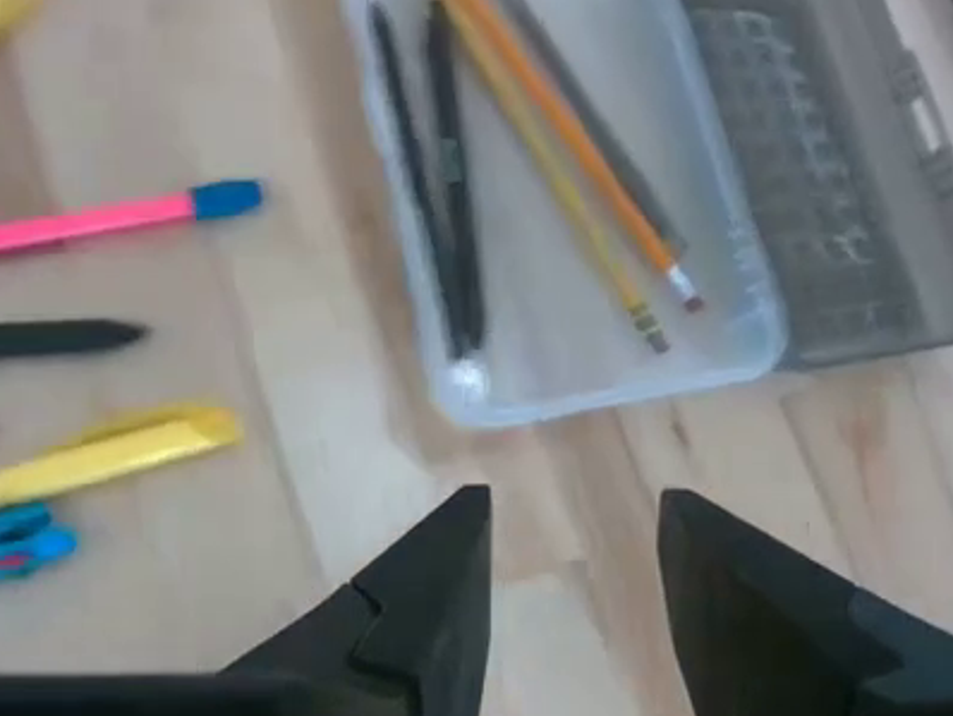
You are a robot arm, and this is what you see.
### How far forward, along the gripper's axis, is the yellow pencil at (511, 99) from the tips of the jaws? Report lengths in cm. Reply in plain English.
Approx. 23.4 cm.

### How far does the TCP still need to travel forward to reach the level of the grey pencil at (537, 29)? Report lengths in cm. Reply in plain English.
The grey pencil at (537, 29) is 25.7 cm ahead.

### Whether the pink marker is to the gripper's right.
nope

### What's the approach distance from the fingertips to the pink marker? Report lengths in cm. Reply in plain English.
Around 16.5 cm forward.

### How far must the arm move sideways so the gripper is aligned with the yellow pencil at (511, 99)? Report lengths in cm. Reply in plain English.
0.9 cm to the left, roughly.

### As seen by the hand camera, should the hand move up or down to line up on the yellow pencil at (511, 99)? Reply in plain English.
Up.

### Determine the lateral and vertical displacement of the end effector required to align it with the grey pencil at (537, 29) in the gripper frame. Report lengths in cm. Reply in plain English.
It's 0.2 cm to the right and 8.0 cm up in the gripper's frame.

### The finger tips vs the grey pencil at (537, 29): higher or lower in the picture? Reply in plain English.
The finger tips are lower in the picture.

